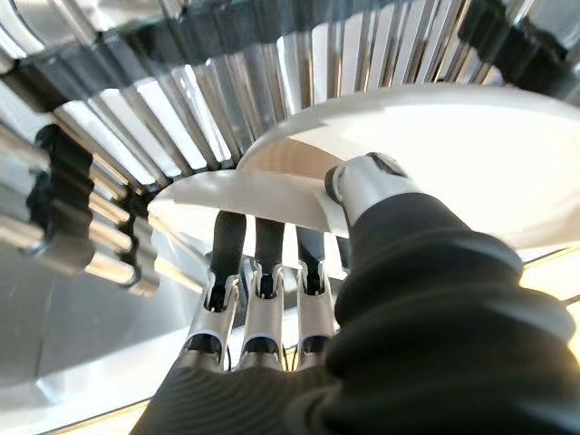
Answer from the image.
Q1. Which is closest to the camera between point column 293, row 215 and point column 435, row 254? Tell me briefly.
A1. Closer: point column 435, row 254

Q2. How far does the camera sit from point column 308, row 217? Tell me briefly.
A2. About 11.0 centimeters.

Q3. Checking: how far is point column 209, row 199 from my camera right now? Tell me briefly.
A3. 11.5 centimeters from the camera.

Q4. Is point column 184, row 312 or is point column 55, row 54 the farther one from the camera? Tell me briefly.
A4. Farther: point column 184, row 312

Q5. Estimate depth: point column 33, row 101. Answer in a sentence.
A5. It's roughly 11.3 centimeters from the lens.

Q6. If you measured straight from point column 435, row 254 to point column 55, row 54 with a ruler, what would you get? Tell me briefly.
A6. roughly 14.2 centimeters

